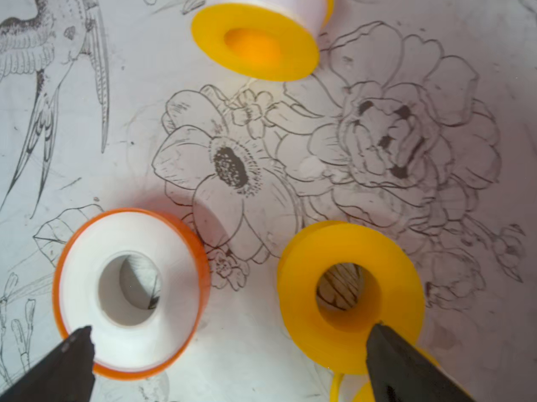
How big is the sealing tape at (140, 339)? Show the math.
Real size ≈ 7.1 cm
Opposite edges: (54, 279), (202, 309)
Apparent size = √((202 - 54)² + (309 - 279)²) = 151 px
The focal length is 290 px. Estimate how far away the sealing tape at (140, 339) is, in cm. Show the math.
Depth = focal length · real size / apparent size = 290 · 7.1 / 151 = 13.6 cm
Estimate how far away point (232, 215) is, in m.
0.154
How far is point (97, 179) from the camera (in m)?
0.164
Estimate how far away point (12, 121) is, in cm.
17.3
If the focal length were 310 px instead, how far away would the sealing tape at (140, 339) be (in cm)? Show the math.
Depth = focal length · real size / apparent size = 310 · 7.1 / 151 = 14.6 cm
